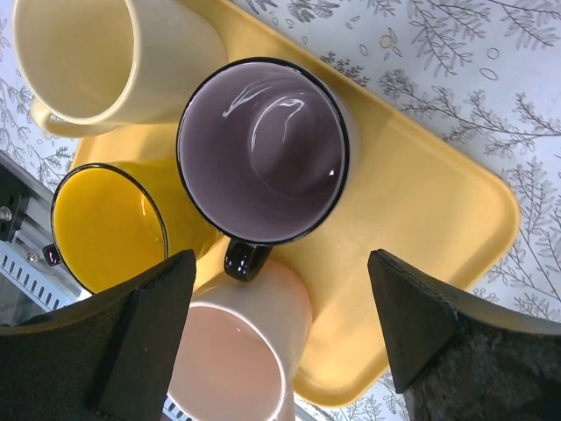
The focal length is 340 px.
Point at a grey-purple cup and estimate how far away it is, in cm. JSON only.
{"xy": [264, 142], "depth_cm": 24.3}
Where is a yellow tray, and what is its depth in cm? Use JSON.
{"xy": [419, 202], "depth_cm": 22.8}
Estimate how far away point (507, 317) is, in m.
0.07
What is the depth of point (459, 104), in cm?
21.0
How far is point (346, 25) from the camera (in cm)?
21.9
